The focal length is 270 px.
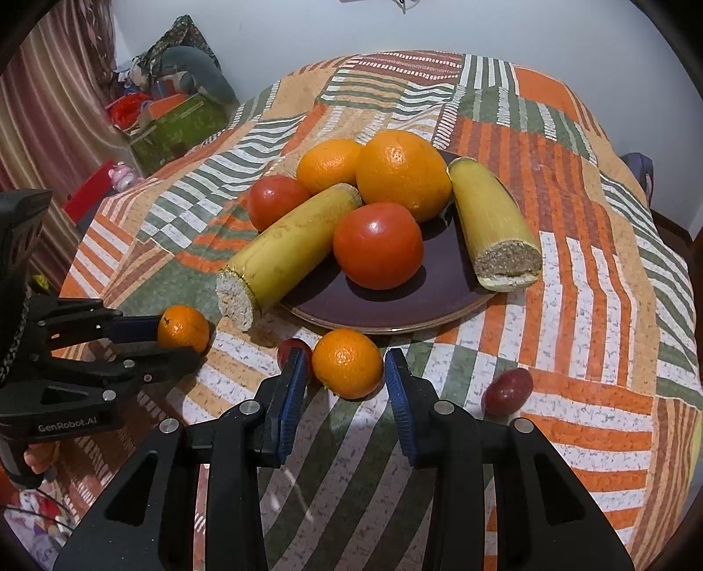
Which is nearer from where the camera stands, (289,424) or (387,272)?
(289,424)

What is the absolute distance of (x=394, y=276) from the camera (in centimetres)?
13.7

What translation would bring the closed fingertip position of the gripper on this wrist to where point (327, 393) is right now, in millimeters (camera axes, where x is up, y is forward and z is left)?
(-15, 0, 9)

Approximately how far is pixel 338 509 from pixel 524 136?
377 millimetres

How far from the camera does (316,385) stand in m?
0.133

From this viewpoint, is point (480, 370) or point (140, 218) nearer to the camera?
point (480, 370)

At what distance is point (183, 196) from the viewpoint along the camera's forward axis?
28.3 cm

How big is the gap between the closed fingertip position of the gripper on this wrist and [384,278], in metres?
0.048

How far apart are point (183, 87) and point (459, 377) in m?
1.664

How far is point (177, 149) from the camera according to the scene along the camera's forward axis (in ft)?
2.861

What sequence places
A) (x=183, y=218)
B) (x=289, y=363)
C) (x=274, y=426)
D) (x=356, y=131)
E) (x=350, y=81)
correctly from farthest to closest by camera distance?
(x=350, y=81)
(x=356, y=131)
(x=183, y=218)
(x=289, y=363)
(x=274, y=426)

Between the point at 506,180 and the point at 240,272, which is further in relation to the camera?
the point at 506,180

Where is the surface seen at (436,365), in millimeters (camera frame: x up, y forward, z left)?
(-36, 125, -45)

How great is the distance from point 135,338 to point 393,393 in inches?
6.67

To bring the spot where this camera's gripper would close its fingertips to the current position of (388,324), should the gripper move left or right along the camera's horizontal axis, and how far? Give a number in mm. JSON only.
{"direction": "right", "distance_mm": 21}

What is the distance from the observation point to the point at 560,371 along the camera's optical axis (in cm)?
10.7

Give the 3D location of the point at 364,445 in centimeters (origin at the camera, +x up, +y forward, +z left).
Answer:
(-7.0, 10.9, -0.9)

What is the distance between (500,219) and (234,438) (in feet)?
0.459

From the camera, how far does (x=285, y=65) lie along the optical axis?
0.978 metres

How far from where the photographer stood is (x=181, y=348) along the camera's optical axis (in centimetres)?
13.8

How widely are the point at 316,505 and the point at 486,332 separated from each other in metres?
0.120

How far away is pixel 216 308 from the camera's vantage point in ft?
0.595

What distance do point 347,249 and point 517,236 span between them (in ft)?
0.278

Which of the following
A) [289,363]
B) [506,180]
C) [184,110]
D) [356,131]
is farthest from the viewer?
[184,110]

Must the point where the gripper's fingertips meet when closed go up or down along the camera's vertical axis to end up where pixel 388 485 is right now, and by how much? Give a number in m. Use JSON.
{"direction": "down", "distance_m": 0.046}

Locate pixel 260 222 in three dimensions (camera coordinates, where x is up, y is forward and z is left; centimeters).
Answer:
(4.9, 18.2, 5.9)

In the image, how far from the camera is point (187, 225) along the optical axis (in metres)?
0.248
